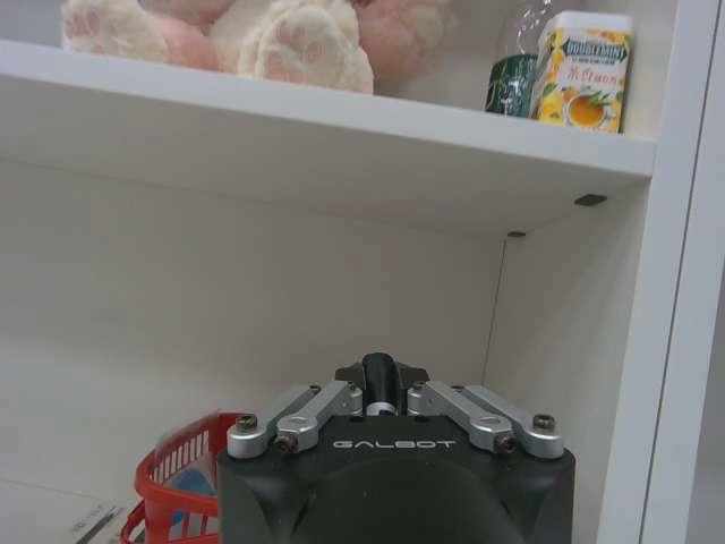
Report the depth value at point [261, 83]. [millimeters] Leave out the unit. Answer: 212
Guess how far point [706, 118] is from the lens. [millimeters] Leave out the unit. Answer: 202
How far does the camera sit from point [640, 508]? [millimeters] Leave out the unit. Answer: 194
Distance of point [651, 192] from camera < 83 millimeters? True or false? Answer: False
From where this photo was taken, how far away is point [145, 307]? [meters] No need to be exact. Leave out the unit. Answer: 0.45
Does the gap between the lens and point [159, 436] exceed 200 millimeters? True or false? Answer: True
